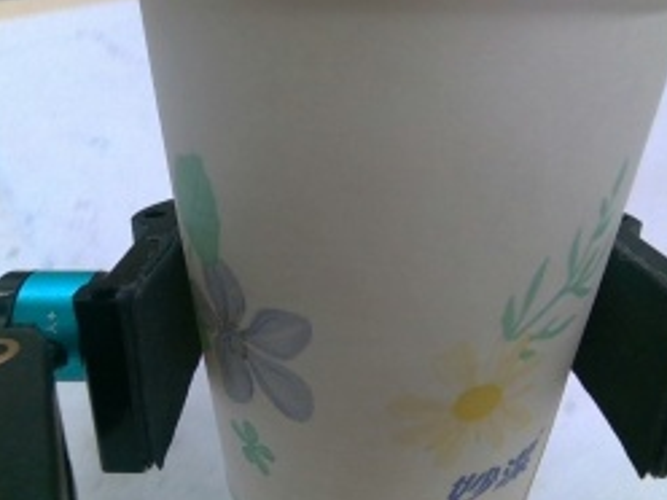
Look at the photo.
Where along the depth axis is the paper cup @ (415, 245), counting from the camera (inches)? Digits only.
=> 2.4
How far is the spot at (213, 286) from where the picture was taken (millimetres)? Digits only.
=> 76
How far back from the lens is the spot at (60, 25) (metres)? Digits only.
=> 0.273
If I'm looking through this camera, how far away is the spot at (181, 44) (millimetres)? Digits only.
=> 60
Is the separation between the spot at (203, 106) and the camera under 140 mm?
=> Yes
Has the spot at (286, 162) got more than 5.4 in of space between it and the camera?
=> No
